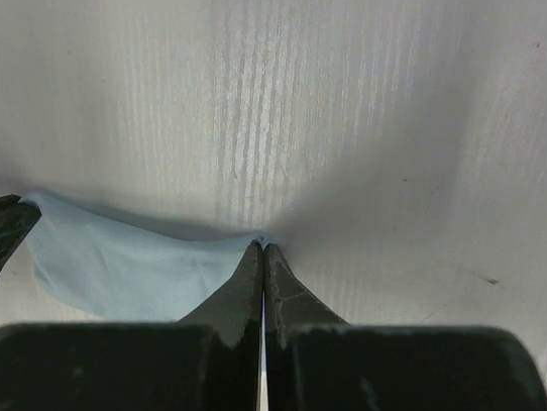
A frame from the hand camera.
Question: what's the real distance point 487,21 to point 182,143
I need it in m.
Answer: 0.101

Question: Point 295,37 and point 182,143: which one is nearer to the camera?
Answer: point 295,37

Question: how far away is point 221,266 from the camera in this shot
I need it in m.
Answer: 0.158

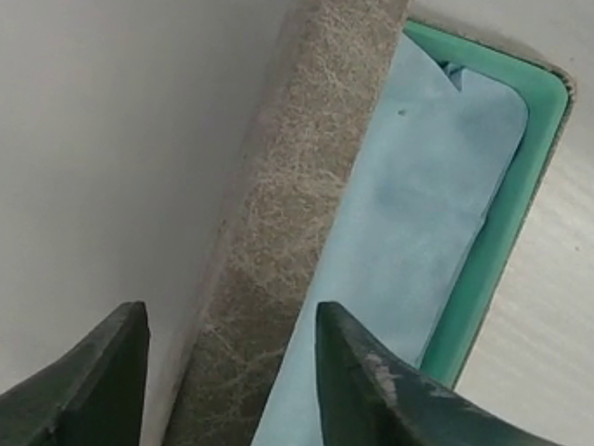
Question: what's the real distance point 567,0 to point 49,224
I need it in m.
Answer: 0.168

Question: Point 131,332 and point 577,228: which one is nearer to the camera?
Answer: point 131,332

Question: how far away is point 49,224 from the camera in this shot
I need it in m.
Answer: 0.201

